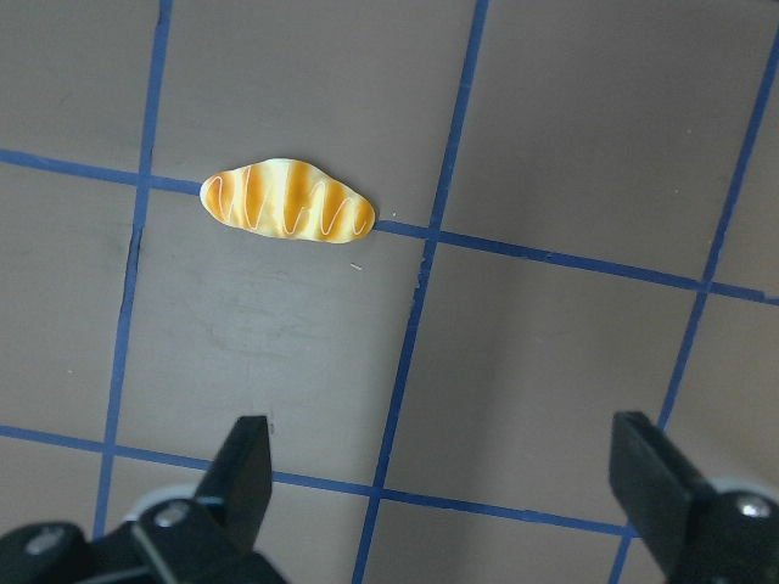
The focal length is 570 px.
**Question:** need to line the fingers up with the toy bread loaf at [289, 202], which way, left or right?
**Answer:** left

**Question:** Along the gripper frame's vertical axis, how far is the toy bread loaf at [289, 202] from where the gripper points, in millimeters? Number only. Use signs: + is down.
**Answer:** -47

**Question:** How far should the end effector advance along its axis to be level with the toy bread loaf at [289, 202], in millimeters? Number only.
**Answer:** 283

